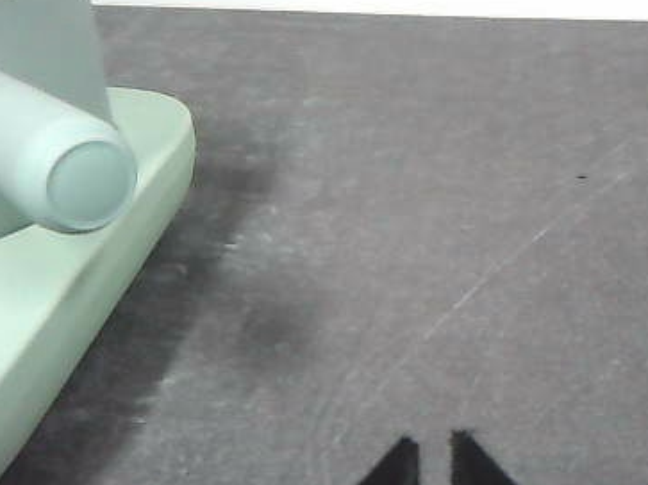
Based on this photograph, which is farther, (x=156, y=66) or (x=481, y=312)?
(x=156, y=66)

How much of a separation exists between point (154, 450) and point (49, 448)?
0.116 ft

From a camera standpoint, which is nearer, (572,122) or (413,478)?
(413,478)

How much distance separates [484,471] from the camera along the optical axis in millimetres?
104

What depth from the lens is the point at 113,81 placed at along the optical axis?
57.8 cm

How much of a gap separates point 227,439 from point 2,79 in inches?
5.30

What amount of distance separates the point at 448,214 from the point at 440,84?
0.18 metres

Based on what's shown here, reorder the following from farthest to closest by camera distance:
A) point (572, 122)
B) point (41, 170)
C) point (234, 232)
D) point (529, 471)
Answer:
point (572, 122)
point (234, 232)
point (529, 471)
point (41, 170)

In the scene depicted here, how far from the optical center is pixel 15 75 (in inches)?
11.09

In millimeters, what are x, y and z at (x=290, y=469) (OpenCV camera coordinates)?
(-11, 77, 272)

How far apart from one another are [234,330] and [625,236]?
194mm

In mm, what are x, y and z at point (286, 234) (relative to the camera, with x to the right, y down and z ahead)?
(-18, -4, 400)

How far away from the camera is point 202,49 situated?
2.071ft

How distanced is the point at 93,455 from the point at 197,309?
0.08 meters

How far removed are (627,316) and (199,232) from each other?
207 millimetres

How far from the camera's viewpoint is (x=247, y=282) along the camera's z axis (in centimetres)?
36.7

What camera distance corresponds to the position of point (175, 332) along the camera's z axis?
339mm

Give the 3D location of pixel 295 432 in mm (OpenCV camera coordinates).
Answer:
(-10, 67, 286)

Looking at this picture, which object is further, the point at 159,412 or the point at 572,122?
the point at 572,122

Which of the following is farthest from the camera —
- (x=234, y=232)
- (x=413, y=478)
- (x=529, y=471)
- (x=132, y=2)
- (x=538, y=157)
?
(x=132, y=2)

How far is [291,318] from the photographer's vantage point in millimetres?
342

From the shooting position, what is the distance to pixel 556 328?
325 mm

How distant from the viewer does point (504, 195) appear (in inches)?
16.67
